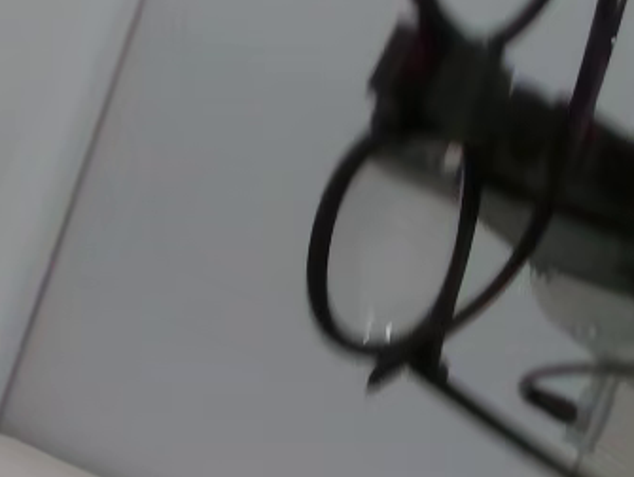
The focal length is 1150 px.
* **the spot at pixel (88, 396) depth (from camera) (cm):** 79.1
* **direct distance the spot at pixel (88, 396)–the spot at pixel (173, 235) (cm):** 12.8
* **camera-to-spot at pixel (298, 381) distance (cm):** 75.8
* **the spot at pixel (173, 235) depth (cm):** 77.9
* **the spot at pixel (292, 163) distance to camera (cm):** 76.3
